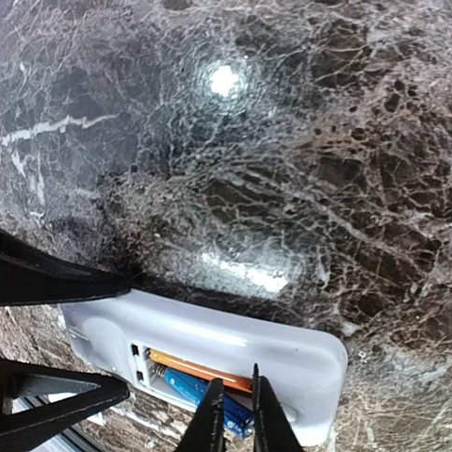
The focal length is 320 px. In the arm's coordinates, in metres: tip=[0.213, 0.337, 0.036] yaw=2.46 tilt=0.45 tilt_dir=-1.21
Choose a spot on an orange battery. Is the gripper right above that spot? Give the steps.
Orange battery: at (192, 366)
Where the gripper would land: (245, 379)
Offset right in the image ≈ -0.021 m
Offset up in the image ≈ -0.001 m
Image right, in the arm's axes = (cos(yaw), sin(yaw)) = (cos(2.46), sin(2.46)) = (-0.777, 0.630)
Image up, in the arm's axes = (-sin(yaw), cos(yaw)) = (-0.630, -0.777)
Move = offset right * image right + offset up * image up = -0.021 * (-0.777, 0.630) + (-0.001) * (-0.630, -0.777) = (0.017, -0.012) m
Target = tip + move = (0.213, 0.337) + (0.017, -0.012) = (0.230, 0.325) m
Length of the move = sqrt(0.017^2 + (-0.012)^2) = 0.021 m
Lined up (within 0.02 m)? 0.021 >= 0.02, so no
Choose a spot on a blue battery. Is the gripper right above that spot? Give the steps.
Blue battery: at (192, 391)
Where the gripper would land: (245, 379)
Offset right in the image ≈ -0.021 m
Offset up in the image ≈ -0.012 m
Image right, in the arm's axes = (cos(yaw), sin(yaw)) = (cos(2.46), sin(2.46)) = (-0.777, 0.630)
Image up, in the arm's axes = (-sin(yaw), cos(yaw)) = (-0.630, -0.777)
Move = offset right * image right + offset up * image up = -0.021 * (-0.777, 0.630) + (-0.012) * (-0.630, -0.777) = (0.024, -0.004) m
Target = tip + move = (0.213, 0.337) + (0.024, -0.004) = (0.237, 0.333) m
Length of the move = sqrt(0.024^2 + (-0.004)^2) = 0.024 m
Lined up (within 0.02 m)? 0.024 >= 0.02, so no
